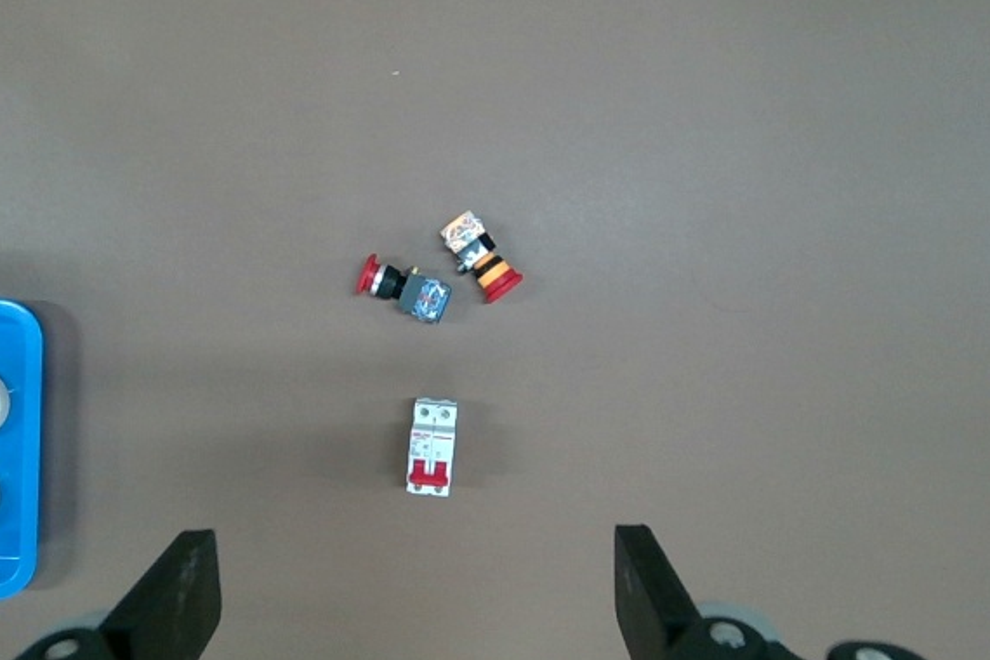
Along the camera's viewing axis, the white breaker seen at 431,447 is 54.2 cm out.
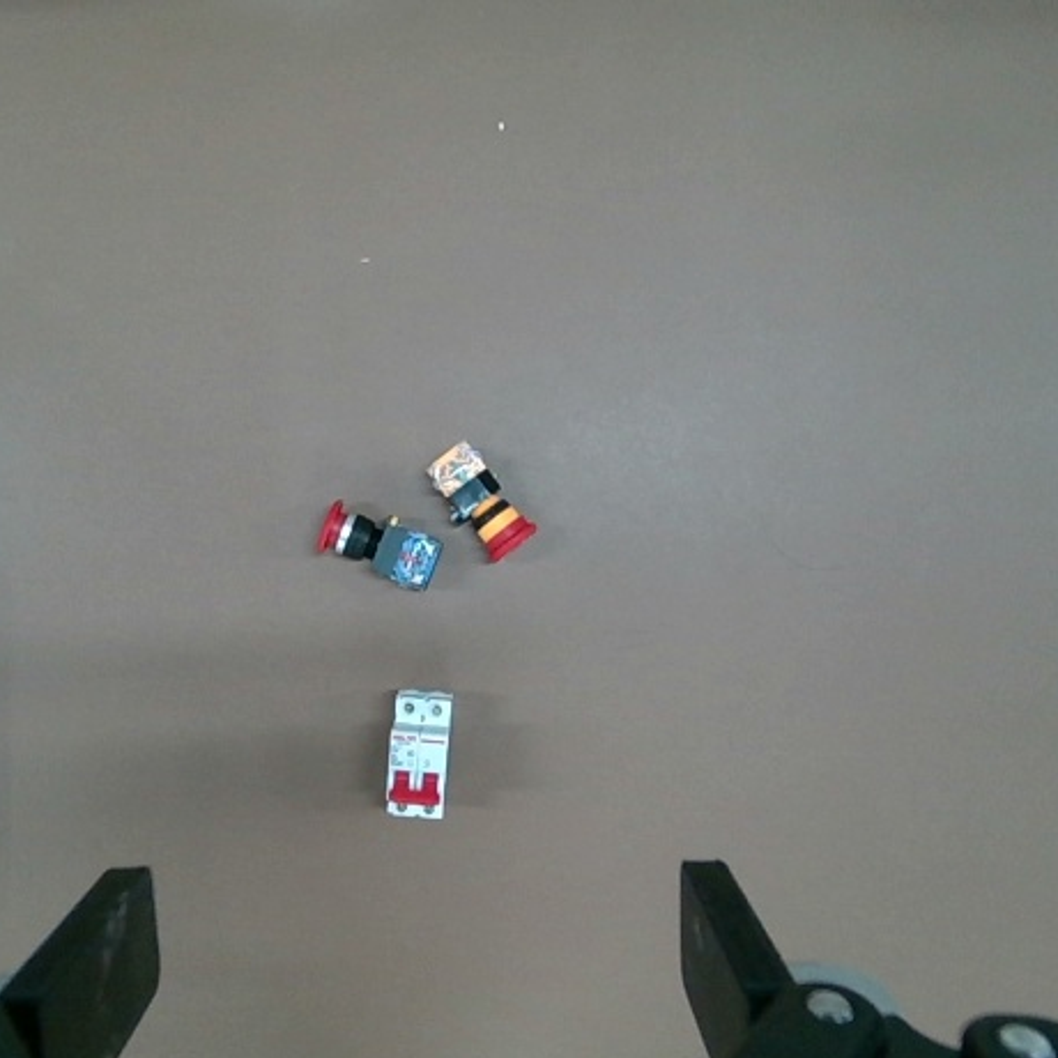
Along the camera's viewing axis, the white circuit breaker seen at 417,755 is 54.3 cm out.
